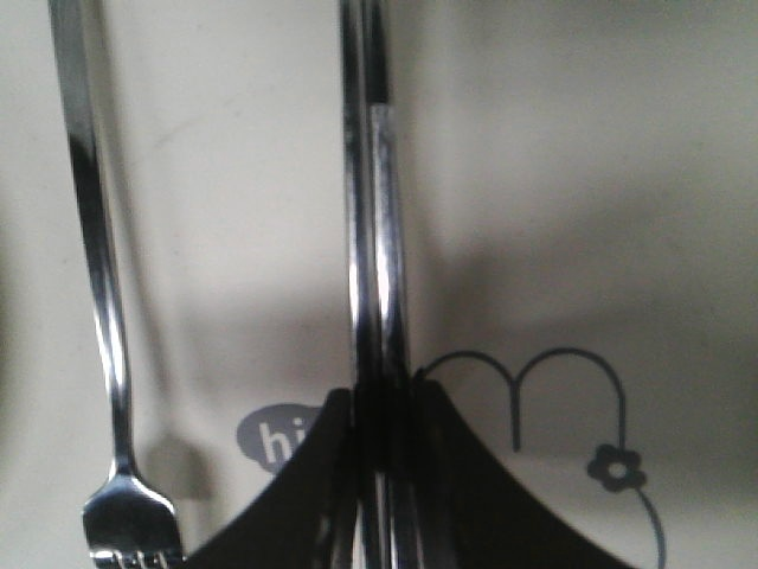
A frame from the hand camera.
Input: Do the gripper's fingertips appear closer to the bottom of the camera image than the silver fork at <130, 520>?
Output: No.
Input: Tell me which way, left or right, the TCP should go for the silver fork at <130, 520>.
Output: The silver fork at <130, 520> lies to the gripper's left.
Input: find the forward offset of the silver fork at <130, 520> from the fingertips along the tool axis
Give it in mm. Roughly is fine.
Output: The fingertips would come level with the silver fork at <130, 520> after a forward move of 7 millimetres.
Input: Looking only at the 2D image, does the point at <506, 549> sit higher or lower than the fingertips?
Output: The point at <506, 549> is lower in the 2D image.
